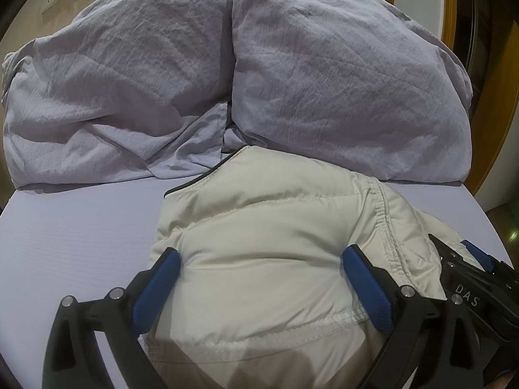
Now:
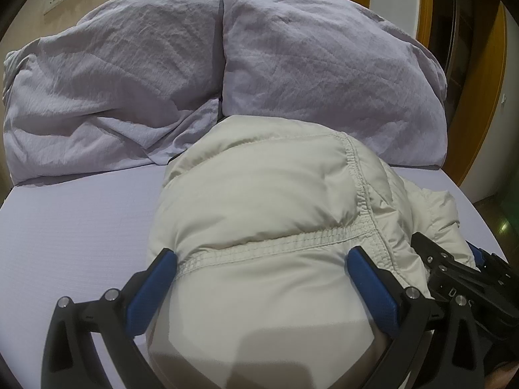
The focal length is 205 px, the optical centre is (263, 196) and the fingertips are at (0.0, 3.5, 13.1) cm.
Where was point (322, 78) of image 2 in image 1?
[347, 83]
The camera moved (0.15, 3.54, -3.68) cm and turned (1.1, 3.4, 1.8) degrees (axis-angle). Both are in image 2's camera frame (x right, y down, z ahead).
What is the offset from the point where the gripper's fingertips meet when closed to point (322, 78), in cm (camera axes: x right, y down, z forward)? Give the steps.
Same point in image 1: (347, 83)
Lens distortion: too large to triangulate
Depth: about 26.1 cm
Right of the camera: about 8.8 cm
Down from the camera: about -17.7 cm
Offset = (right, down, depth) - fingertips = (8.8, -17.7, 26.1) - (0.0, 3.5, 13.1) = (8.8, -21.2, 13.0) cm
Would closing now pinch that exact spot? no
